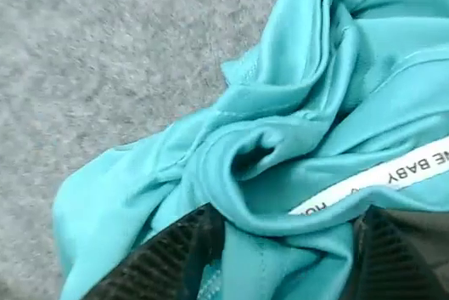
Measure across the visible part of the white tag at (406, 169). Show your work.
Actual size ≈ 1.1 cm
Endpoints: (401, 156), (412, 184)
Apparent size = sqrt((412 - 401)^2 + (184 - 156)^2) = 30 px
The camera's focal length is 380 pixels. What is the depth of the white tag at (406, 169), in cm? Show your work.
Depth = focal length * actual size / apparent size = 380 * 1.1 / 30 = 13.9 cm
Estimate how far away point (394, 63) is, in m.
0.148
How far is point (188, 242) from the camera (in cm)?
11.1
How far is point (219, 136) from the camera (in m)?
0.140
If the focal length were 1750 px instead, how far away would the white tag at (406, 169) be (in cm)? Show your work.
Depth = focal length * actual size / apparent size = 1750 * 1.1 / 30 = 64.2 cm
